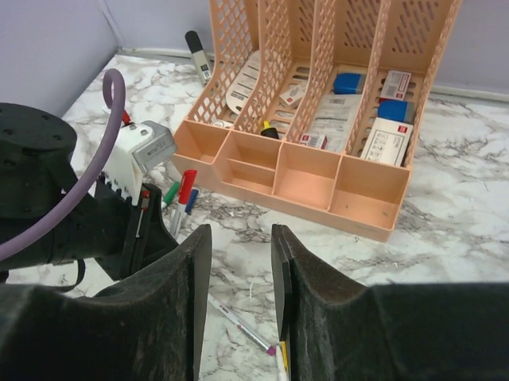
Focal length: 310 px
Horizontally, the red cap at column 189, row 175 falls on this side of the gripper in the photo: left
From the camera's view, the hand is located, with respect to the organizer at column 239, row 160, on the right.
